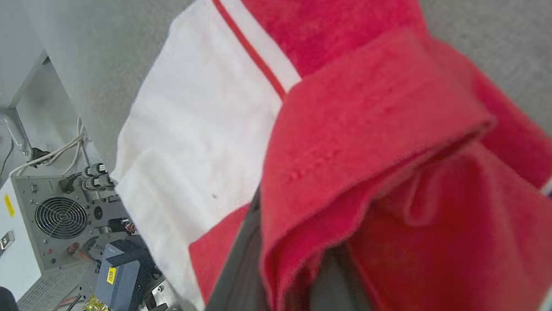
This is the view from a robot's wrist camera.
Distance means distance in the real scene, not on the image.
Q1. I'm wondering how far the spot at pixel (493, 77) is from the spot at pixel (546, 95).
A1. 1.9 centimeters

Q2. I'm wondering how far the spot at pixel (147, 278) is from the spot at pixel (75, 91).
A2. 36.9 centimeters

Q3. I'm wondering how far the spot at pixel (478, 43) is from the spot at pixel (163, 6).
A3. 19.2 centimeters

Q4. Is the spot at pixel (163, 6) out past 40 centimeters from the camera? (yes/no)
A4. no

